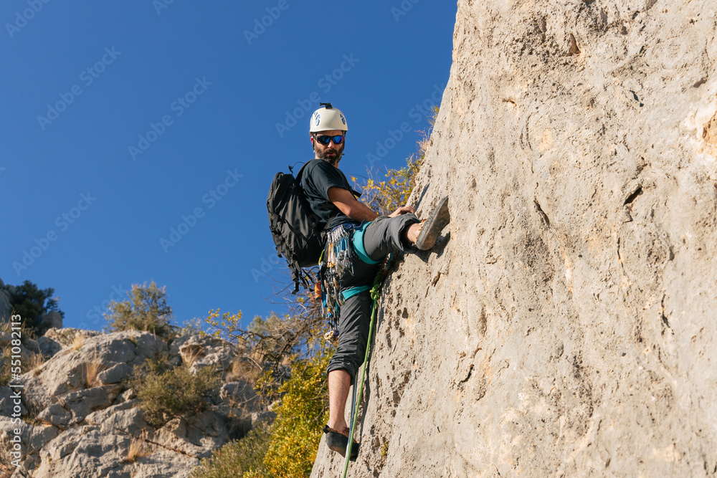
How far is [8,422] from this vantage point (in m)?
12.0

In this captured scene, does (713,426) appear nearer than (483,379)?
Yes

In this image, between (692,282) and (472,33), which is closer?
(692,282)

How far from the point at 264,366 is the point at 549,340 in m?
8.11

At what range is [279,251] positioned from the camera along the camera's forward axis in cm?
498

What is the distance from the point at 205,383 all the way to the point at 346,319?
9.93m

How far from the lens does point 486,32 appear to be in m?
3.68

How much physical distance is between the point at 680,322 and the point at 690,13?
1407mm

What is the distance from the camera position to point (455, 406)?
3.17m

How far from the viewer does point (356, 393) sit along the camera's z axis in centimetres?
441

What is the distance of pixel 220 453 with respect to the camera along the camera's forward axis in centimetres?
1169

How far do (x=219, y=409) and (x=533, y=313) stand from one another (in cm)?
1186

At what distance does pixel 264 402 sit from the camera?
10188mm

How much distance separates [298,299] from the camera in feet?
29.4

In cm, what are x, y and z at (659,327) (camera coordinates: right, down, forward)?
(119, 35, 233)

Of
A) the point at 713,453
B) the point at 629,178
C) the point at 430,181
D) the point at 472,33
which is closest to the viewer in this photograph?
the point at 713,453

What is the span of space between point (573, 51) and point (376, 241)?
1772 millimetres

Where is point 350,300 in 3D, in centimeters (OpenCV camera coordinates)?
(-6, 47, 450)

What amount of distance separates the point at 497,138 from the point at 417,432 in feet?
5.92

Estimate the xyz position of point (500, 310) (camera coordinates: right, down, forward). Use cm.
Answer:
(74, 37, 305)

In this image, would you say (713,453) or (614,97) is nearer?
(713,453)

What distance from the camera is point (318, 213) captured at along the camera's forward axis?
4.78 m

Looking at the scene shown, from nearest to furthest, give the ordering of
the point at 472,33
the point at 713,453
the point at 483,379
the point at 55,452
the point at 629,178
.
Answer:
the point at 713,453 < the point at 629,178 < the point at 483,379 < the point at 472,33 < the point at 55,452
